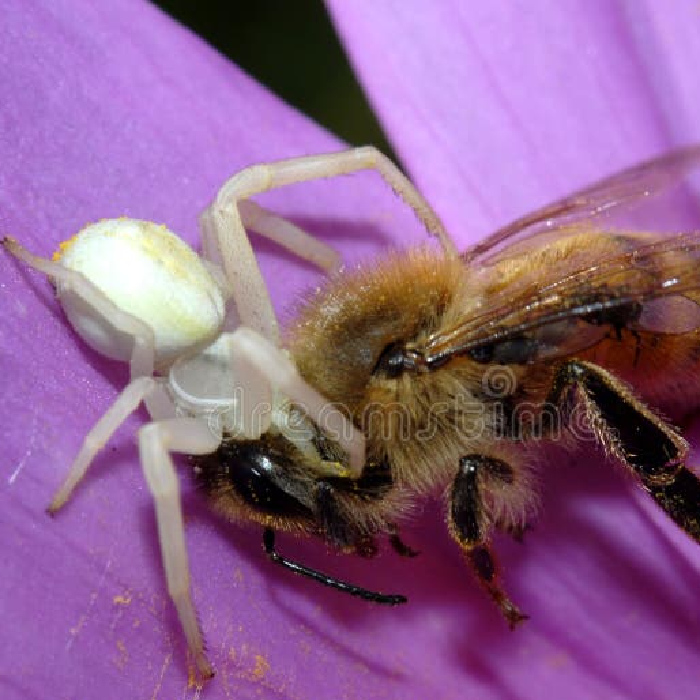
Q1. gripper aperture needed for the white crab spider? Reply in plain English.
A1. It measures about 0.8 cm.

